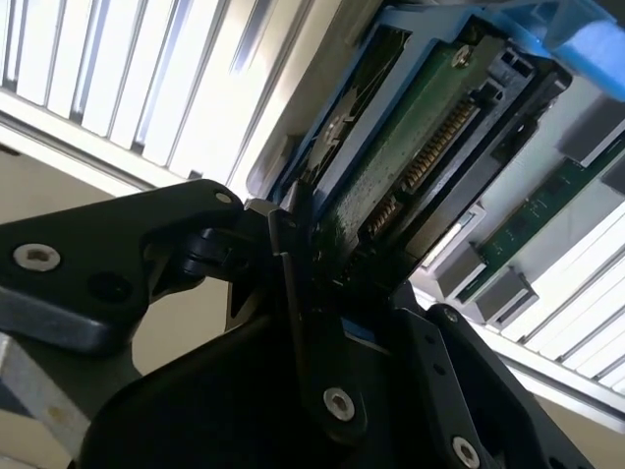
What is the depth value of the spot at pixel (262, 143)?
Roughly 25.2 centimetres.
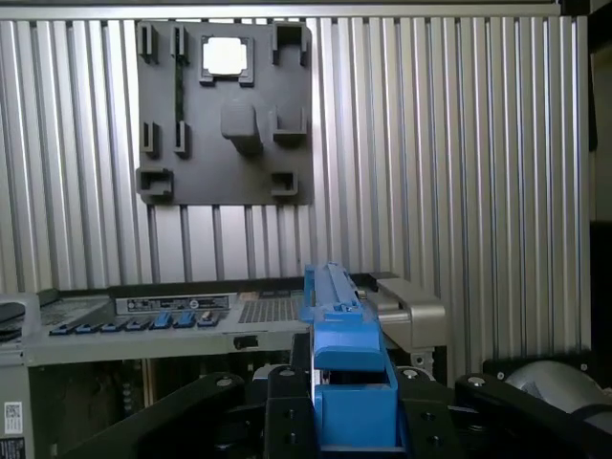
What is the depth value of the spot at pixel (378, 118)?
Roughly 48.0 centimetres.
